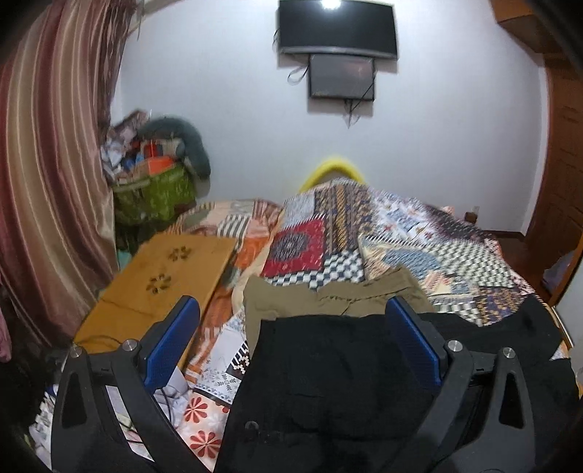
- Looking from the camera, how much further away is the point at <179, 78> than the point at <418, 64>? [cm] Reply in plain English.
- Roughly 19.1 centimeters.
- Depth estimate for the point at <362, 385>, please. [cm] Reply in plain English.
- Estimated at 22.4 centimeters.
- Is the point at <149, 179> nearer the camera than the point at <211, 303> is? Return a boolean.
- false
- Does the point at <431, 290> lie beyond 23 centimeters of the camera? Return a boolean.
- true
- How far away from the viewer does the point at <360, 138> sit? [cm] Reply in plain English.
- Around 133.3 centimeters.
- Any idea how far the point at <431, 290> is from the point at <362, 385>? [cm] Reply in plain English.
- 24.4 centimeters or so.
